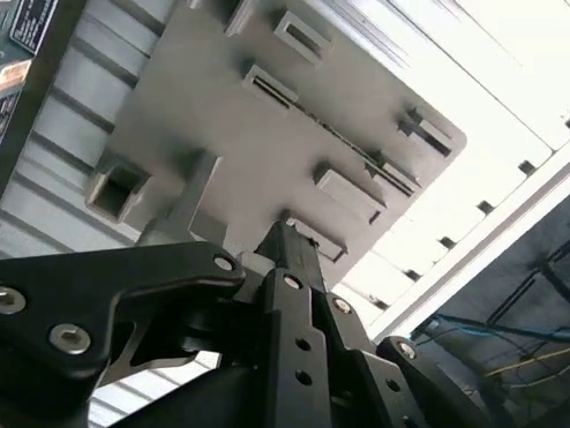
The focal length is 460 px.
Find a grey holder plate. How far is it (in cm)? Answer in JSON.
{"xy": [323, 109], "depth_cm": 31.8}
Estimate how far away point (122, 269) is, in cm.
9.6
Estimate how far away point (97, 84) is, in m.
0.32
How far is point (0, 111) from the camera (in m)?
0.30
